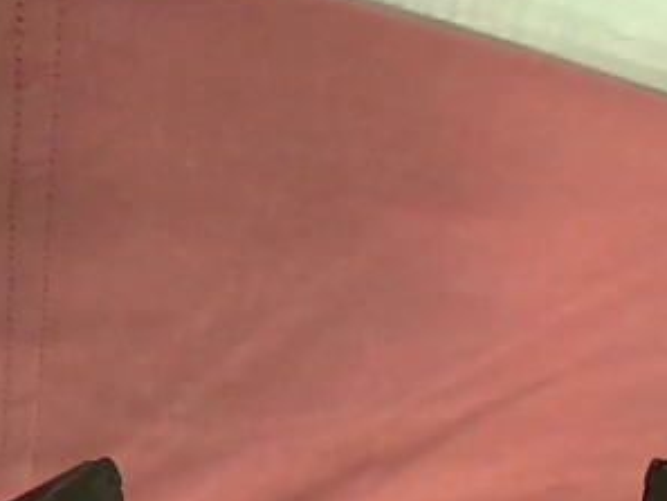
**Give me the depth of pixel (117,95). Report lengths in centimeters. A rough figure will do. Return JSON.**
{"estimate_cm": 17}

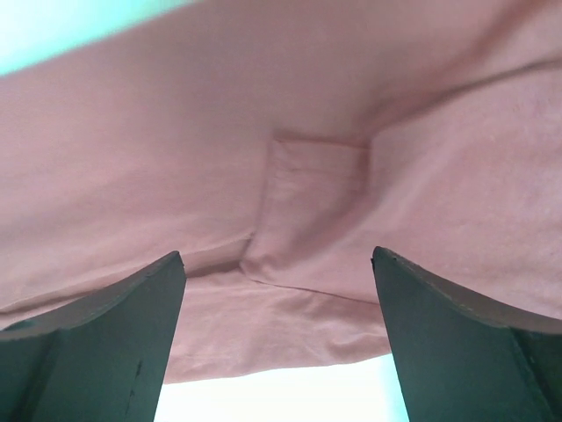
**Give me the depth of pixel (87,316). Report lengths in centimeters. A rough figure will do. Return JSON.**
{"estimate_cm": 8}

